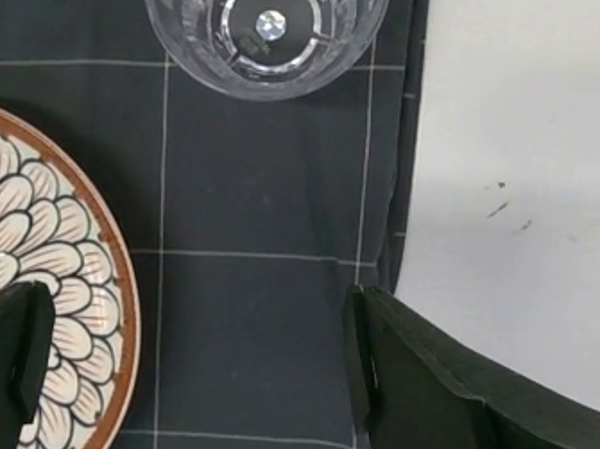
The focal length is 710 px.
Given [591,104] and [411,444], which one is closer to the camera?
[411,444]

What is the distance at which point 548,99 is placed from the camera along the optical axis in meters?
0.33

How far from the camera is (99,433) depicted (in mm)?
302

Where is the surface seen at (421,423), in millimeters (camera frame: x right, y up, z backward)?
(17, -28, -102)

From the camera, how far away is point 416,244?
33.2cm

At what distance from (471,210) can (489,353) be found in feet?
0.22

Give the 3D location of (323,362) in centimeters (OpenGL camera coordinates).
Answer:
(1.0, -6.4, -33.1)

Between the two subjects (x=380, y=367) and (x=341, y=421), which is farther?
(x=341, y=421)

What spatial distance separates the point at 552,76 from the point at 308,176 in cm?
11.8

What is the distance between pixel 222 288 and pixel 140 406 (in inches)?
2.80

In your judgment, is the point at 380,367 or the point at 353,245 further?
the point at 353,245

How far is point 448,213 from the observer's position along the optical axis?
0.33 meters

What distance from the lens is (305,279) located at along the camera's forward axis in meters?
0.33

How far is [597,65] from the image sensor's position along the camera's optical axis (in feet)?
1.07

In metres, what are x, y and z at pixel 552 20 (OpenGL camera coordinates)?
(0.112, 0.091, -0.325)

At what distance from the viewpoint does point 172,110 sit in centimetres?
32.2

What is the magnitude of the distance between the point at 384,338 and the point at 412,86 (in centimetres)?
21.7

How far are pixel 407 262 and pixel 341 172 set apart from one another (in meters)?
0.05

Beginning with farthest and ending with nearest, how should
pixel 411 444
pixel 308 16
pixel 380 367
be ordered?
pixel 308 16 → pixel 380 367 → pixel 411 444

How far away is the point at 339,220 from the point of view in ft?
1.06

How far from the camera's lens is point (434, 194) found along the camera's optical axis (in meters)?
0.33

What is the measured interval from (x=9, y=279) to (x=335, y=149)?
0.541 feet

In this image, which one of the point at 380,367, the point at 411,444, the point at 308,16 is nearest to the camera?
the point at 411,444
